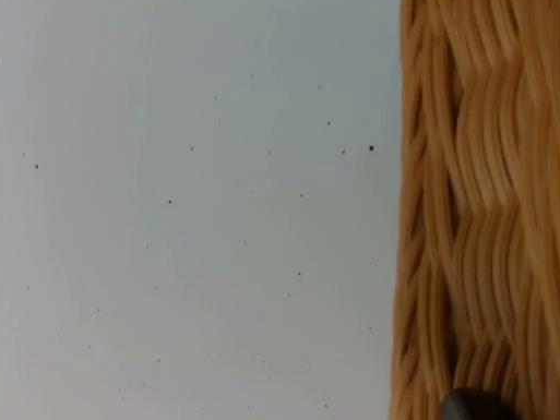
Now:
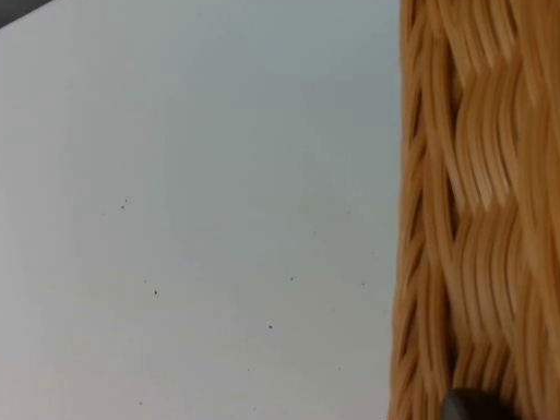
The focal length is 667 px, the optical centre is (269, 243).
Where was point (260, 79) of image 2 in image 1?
out of view
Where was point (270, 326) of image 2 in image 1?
[167, 203]
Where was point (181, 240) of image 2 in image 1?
[62, 110]
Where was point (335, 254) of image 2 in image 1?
[237, 123]
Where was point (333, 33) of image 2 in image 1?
out of view
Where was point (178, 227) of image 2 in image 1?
[57, 95]
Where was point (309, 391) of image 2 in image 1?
[212, 269]
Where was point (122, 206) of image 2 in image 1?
out of view
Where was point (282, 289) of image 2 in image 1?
[179, 163]
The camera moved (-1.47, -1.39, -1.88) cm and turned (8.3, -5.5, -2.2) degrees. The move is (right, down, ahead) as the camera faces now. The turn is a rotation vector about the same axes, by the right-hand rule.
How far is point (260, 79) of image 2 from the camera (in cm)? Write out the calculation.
Same point in image 1: out of view, so can't triangulate
Depth ≈ 30.9 cm
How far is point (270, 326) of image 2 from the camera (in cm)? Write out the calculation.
Same point in image 1: (167, 203)
Lens distortion: small
Without the rotation = (167, 203) rotated by (-8.3, 5.5, 2.2) degrees = (232, 297)
Disparity in x = 232 - 270 = -38 px
Pixels from centre = 232 - 269 = -37 px
Depth = (focal length × move right - pixels from centre × move ahead) / disparity = (667 × (-1.47) - (-37) × (-1.88)) / (-38) = (-980.49 - 69.56) / (-38) = -1050.05 / (-38) = 27.6 cm
